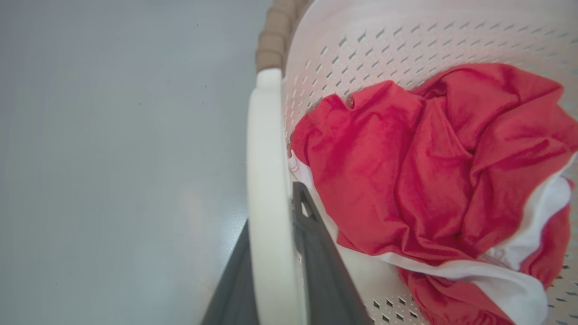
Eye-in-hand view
Prompt: What's the depth of point column 65, row 13 in this frame?
Response: 35 centimetres

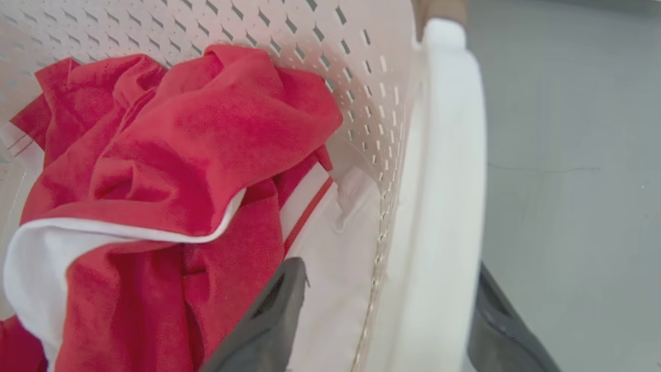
Prompt: What's the depth of point column 548, row 242 in this frame?
Response: 22 centimetres

